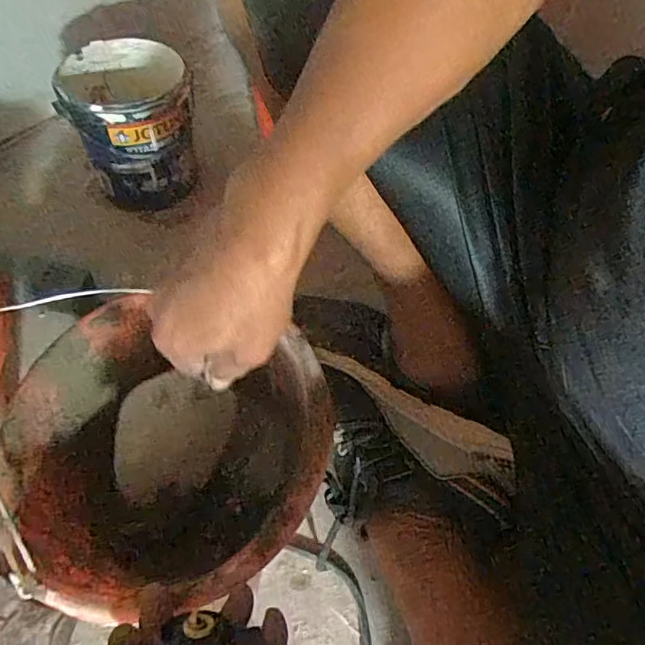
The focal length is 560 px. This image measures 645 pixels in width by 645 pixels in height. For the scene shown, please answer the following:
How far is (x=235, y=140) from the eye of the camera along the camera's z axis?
0.934 metres

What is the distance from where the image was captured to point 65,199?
2.617 feet

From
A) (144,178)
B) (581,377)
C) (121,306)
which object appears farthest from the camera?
(144,178)

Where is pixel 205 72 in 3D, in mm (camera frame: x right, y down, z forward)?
(-199, -425, 926)

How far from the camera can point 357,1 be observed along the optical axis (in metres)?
0.285

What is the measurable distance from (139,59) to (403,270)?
517 millimetres

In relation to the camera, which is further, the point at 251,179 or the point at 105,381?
the point at 105,381

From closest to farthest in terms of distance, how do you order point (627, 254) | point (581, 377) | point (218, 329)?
point (627, 254) → point (581, 377) → point (218, 329)

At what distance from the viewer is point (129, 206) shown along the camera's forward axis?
0.759 m

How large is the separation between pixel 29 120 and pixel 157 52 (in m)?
0.231

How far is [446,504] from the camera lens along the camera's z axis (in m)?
0.436

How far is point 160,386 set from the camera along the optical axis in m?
0.443

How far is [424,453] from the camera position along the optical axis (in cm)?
47.0

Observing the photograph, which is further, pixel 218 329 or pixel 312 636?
pixel 312 636

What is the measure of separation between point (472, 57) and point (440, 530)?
32.9 centimetres

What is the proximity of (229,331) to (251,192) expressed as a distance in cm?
8.1

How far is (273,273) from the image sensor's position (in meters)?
0.310

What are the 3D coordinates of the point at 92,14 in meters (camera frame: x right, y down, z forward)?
(-0.352, -0.472, 0.834)

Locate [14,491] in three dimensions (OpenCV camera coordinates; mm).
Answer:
(-216, 117, 398)

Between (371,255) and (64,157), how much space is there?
584mm

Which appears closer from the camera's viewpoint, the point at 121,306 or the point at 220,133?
the point at 121,306

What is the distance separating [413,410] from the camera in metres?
0.504

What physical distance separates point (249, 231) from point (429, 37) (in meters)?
0.139
